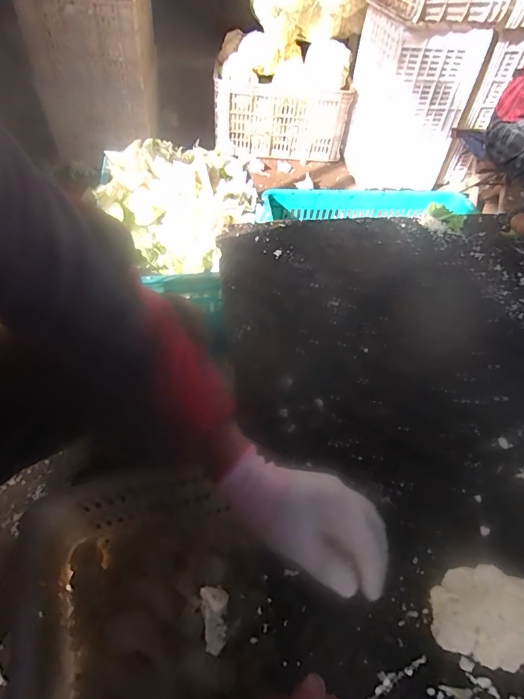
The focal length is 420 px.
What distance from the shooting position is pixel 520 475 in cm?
47.1

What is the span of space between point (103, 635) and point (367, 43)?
1.845 m

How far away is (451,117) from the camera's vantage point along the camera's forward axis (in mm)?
1430

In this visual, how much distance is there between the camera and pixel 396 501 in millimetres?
448

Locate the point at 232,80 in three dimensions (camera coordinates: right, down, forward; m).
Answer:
(-0.109, -0.984, 1.505)

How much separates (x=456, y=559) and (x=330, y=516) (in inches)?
7.32

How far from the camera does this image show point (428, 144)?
158.3 centimetres

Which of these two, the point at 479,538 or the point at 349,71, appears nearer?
the point at 479,538

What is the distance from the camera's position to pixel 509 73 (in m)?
1.455

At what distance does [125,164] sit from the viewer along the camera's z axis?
932 mm

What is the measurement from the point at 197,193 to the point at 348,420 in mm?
645

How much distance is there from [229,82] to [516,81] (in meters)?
0.940

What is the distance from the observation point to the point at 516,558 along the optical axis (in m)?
0.413

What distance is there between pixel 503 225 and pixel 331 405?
0.579m

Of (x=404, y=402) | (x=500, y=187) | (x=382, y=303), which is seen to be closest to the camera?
(x=404, y=402)

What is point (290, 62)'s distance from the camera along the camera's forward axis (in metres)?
1.584

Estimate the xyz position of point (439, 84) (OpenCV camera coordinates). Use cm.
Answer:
(59.2, -88.8, 137.7)

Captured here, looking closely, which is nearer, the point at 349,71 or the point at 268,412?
the point at 268,412

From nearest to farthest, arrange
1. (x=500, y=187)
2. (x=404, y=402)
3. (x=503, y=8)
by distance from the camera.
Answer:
(x=404, y=402) < (x=503, y=8) < (x=500, y=187)

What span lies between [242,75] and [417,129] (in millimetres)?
686

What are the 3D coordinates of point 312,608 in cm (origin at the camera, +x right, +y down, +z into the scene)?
(4.7, 23.8, 38.8)

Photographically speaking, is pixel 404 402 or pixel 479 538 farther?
pixel 404 402

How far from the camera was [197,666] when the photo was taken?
51.7 cm
